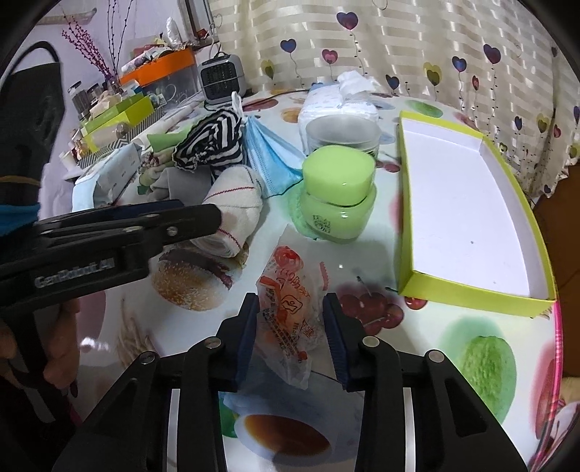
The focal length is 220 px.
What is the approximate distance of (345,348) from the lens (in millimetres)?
76

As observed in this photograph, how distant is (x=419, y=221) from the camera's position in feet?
0.574

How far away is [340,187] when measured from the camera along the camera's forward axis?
0.132 meters

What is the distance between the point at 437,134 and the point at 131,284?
0.440 meters

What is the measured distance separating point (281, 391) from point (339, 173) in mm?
142

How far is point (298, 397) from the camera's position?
0.112m

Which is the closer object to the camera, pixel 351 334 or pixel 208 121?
pixel 351 334

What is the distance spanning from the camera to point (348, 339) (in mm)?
81

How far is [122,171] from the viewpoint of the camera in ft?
0.955

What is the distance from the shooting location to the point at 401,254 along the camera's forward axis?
0.156m

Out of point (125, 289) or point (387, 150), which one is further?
point (387, 150)

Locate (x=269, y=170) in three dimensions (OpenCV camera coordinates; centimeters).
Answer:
(-1.8, -7.0, 20.6)

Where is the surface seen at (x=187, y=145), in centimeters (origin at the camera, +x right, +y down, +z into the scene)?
(-10.3, -10.0, 19.5)

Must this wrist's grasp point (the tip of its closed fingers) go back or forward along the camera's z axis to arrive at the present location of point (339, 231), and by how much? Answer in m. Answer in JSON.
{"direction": "forward", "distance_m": 0.030}

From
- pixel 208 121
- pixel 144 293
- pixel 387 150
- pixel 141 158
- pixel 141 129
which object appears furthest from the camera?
pixel 141 129

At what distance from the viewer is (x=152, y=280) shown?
0.180 m

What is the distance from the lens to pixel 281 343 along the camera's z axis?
4.46 inches

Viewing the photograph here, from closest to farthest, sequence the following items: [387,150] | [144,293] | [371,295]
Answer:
[371,295] → [144,293] → [387,150]

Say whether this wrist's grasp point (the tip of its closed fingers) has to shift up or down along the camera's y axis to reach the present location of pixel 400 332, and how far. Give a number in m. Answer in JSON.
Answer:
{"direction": "down", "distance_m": 0.022}

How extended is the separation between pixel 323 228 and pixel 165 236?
10.9cm

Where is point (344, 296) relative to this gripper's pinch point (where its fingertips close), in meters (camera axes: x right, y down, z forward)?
(0.038, 0.001, 0.020)

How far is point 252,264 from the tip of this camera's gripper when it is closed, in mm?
60

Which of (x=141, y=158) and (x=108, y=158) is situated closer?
(x=108, y=158)

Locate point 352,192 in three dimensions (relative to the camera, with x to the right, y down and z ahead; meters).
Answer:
(0.040, -0.032, 0.134)

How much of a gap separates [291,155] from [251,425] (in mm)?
223

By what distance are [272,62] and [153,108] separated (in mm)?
444

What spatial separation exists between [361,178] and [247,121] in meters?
0.134
